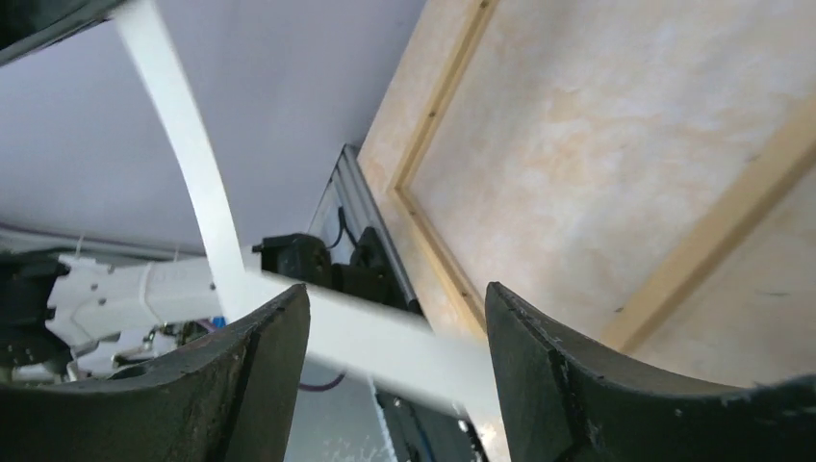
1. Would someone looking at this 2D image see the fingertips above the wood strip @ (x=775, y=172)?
No.
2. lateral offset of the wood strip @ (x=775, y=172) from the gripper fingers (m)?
Right 0.175 m.
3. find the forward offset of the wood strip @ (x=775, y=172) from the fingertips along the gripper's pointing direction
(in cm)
6.5 cm.
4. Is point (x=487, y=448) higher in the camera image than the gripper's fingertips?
No.
